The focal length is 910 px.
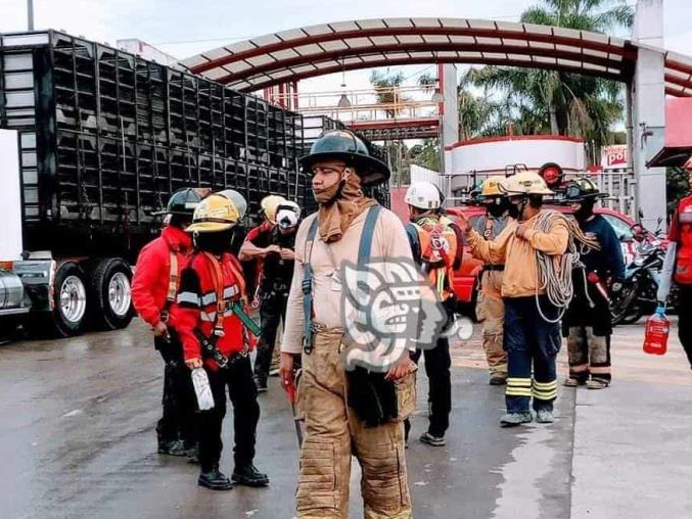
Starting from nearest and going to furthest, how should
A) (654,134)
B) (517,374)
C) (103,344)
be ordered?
1. (517,374)
2. (103,344)
3. (654,134)

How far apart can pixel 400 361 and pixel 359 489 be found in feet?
5.63

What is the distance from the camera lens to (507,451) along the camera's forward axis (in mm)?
5888

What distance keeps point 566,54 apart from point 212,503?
22081mm

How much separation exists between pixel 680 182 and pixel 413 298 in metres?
47.8

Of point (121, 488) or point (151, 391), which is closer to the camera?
point (121, 488)

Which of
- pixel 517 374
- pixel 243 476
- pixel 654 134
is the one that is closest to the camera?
pixel 243 476

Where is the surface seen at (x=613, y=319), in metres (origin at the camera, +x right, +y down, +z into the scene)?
(3.72, 0.83, 12.64)

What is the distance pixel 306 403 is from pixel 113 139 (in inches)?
387

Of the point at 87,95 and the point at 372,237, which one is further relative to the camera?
the point at 87,95

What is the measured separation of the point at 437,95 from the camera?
38.4 meters

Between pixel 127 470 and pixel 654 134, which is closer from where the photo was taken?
pixel 127 470

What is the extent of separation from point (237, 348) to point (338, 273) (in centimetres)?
150

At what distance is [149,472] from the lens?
556 centimetres

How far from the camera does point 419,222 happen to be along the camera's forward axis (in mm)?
6194

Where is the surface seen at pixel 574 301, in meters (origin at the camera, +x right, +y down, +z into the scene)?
(1.96, 0.36, 7.77)

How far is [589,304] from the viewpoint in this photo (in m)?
7.76

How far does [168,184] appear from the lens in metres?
14.2

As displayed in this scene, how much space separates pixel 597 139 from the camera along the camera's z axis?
132 ft

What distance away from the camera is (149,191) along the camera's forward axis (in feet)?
45.2

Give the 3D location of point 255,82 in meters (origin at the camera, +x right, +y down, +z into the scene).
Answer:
(-2.74, -5.33, 27.27)

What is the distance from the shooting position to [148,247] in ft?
18.0

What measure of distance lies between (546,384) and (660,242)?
24.6 ft
